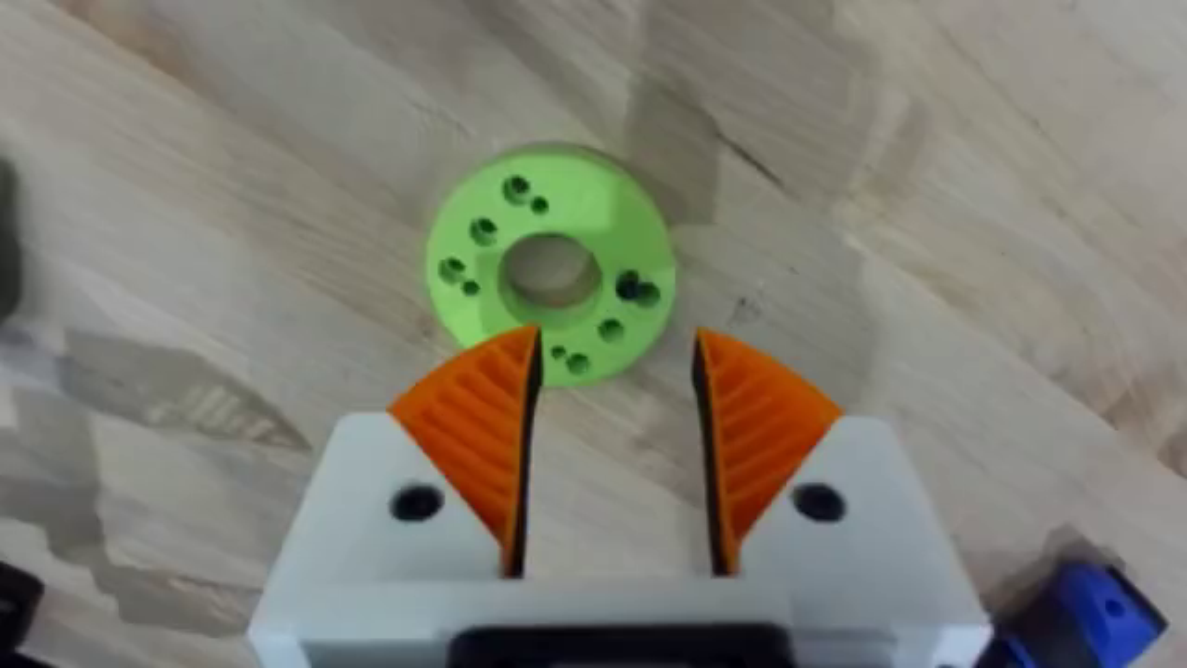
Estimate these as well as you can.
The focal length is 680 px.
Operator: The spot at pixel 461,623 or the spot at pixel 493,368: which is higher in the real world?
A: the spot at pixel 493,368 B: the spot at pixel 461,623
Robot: B
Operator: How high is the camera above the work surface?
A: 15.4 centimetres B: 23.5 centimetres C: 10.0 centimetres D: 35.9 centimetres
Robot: B
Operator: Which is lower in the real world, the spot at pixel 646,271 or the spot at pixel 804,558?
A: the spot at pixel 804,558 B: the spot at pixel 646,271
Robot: B
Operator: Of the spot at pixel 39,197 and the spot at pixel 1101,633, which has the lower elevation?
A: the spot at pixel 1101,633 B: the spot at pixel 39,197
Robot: B
